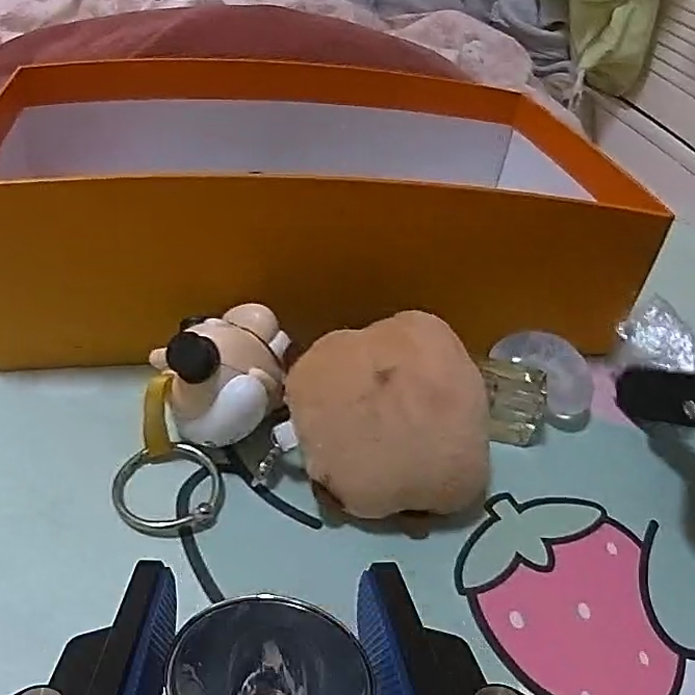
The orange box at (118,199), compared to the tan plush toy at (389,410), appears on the left side in the image.
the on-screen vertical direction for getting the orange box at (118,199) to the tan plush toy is down
